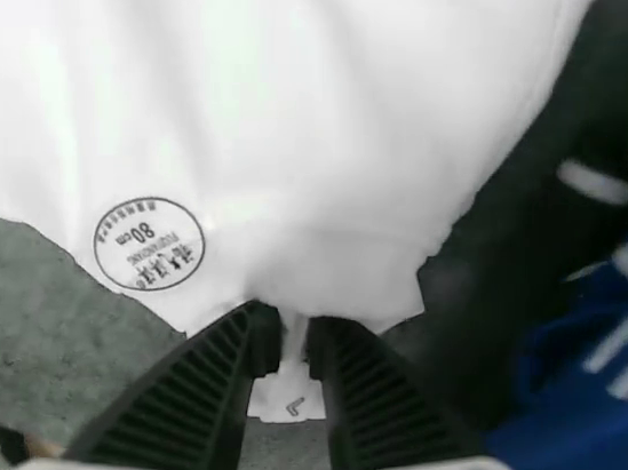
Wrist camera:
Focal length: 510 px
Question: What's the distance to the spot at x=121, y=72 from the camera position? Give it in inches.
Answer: Approximately 4.6 inches.

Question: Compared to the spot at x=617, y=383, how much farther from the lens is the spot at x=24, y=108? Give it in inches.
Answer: Approximately 1.4 inches.

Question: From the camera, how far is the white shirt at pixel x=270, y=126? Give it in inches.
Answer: Approximately 4.6 inches.

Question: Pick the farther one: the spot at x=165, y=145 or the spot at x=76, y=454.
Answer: The spot at x=165, y=145.

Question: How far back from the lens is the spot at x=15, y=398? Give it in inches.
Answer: Approximately 7.3 inches.

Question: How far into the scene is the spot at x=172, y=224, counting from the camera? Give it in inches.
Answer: Approximately 5.2 inches.

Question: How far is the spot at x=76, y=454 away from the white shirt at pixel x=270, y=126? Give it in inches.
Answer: Approximately 2.9 inches.

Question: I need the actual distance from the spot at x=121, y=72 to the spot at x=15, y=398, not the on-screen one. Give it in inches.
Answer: Approximately 5.1 inches.

